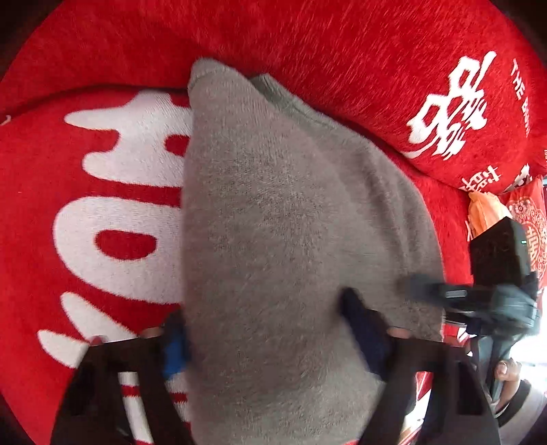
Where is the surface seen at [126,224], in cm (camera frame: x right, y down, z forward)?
(-9.7, -0.5, 11.2)

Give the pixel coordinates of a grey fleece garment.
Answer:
(274, 223)

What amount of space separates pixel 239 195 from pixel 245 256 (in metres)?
0.03

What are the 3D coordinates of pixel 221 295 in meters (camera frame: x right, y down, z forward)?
(-0.025, 0.029, 0.093)

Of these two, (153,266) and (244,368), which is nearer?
(244,368)

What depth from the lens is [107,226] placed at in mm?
106

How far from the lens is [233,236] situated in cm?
10.0

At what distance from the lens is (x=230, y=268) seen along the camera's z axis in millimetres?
96

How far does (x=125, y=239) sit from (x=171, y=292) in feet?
0.15

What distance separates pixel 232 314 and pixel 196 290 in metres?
0.02

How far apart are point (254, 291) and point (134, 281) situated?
8.0cm

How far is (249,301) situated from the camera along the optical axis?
94 millimetres

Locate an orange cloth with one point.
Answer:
[482,212]

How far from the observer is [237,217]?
10.2cm

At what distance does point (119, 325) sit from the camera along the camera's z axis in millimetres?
99

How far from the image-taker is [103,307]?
0.10 meters

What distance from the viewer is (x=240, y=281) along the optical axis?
3.76 inches

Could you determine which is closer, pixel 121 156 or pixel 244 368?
pixel 244 368
